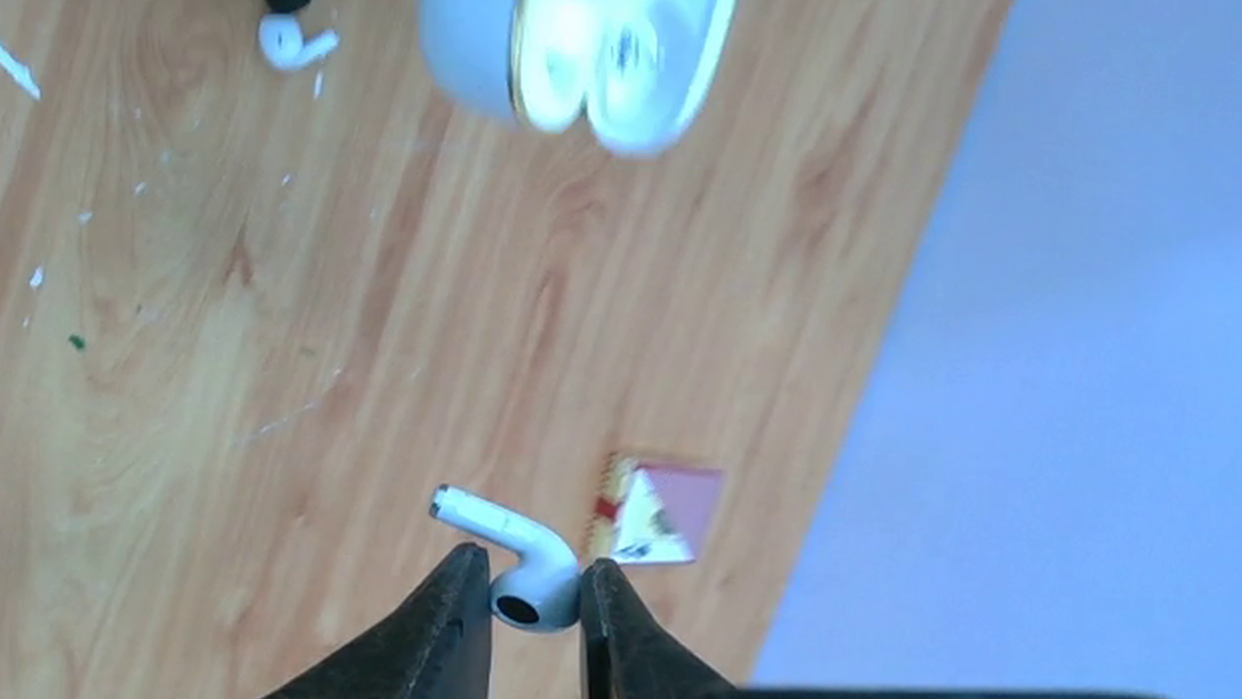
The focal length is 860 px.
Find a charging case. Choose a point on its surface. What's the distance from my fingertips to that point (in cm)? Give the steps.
Where the fingertips would meet: at (534, 568), depth ~ 14.9 cm
Charging case: at (550, 58), depth ~ 14.2 cm
Ahead = object depth - fingertip depth = 14.2 - 14.9 = -0.7 cm
Right of the fingertips ~ 0.3 cm
Down from the fingertips ~ -8.5 cm
Straight-line distance = sqrt(ahead**2 + right**2 + down**2) = sqrt((-0.7)**2 + 0.3**2 + (-8.5)**2) = 8.5 cm
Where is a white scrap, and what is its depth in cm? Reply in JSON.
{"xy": [2, 58], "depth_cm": 26.5}
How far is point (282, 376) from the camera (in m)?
0.36
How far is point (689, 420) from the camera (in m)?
0.55
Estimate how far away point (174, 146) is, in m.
0.30
